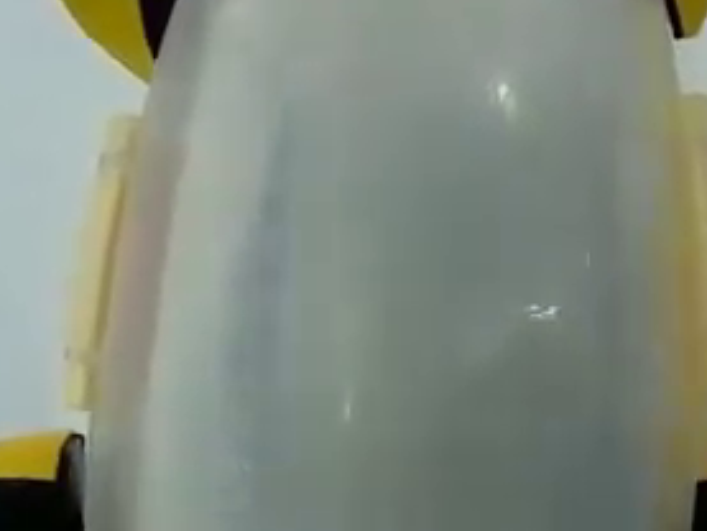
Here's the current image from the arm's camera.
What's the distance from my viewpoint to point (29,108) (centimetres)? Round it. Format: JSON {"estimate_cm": 23}
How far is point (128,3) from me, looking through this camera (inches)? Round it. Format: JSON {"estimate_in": 4}
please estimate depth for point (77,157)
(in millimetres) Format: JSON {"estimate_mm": 209}
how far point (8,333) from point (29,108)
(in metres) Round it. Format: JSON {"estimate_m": 0.11}
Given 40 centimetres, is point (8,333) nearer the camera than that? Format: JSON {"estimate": true}
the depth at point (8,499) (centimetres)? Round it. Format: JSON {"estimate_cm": 7}
